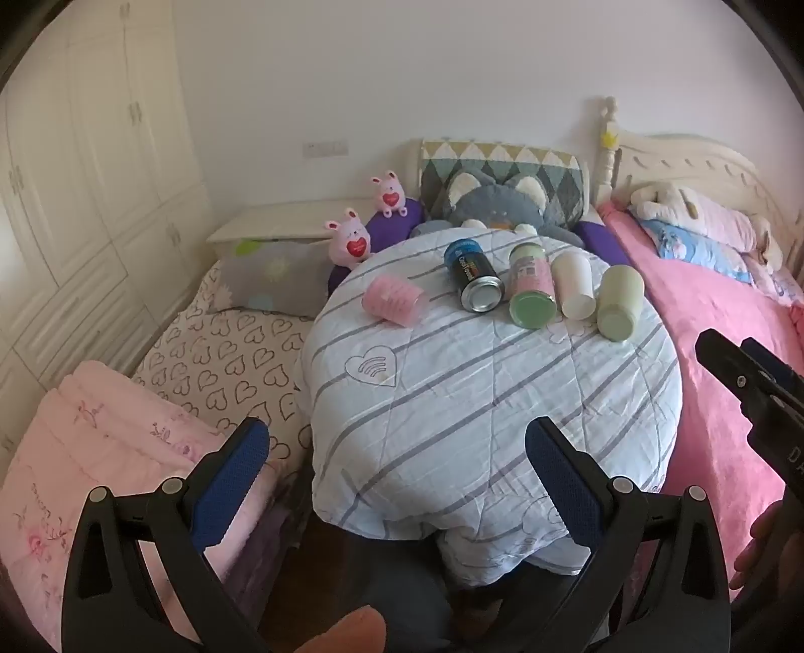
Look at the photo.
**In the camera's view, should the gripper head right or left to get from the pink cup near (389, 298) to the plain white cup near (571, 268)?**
right

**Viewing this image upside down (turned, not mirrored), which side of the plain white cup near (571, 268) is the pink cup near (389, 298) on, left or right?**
right

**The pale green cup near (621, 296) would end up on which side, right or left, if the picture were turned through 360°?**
right

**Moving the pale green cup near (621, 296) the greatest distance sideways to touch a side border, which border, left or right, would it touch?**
left

